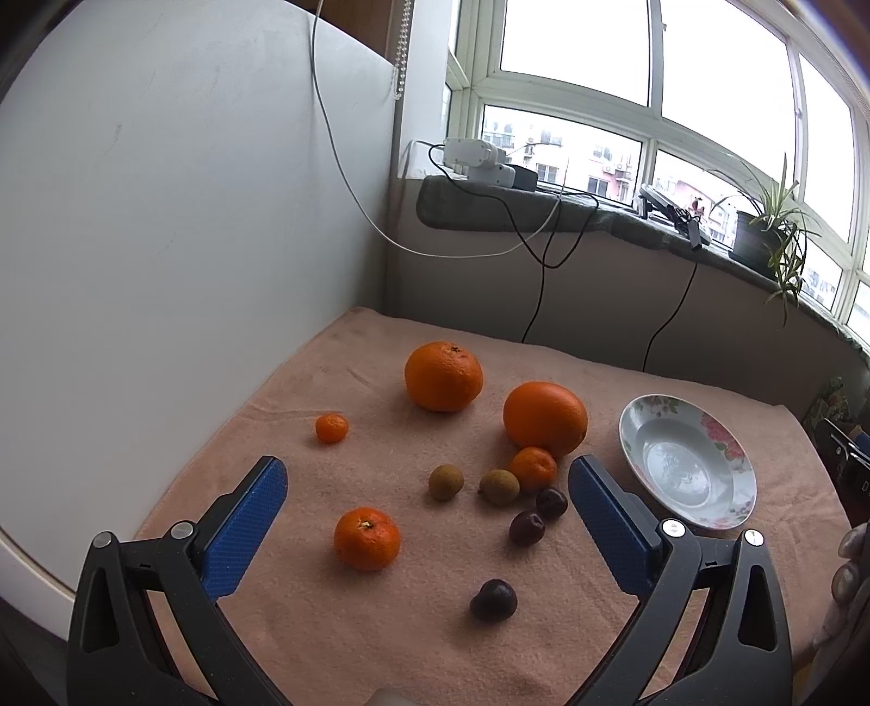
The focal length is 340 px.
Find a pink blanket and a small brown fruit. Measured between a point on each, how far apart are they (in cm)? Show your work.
Pink blanket: at (333, 633), depth: about 13.7 cm
Small brown fruit: at (445, 481), depth: about 22.7 cm
Gap in the image plane: about 9.5 cm
Depth gap = 22.7 - 13.7 = 9.0 cm
Distance = sqrt(gap in the image plane^2 + depth gap^2) = sqrt(9.5^2 + 9.0^2) = 13.1 cm
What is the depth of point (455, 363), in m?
0.30
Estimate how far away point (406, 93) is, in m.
0.43
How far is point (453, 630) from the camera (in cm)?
14.6
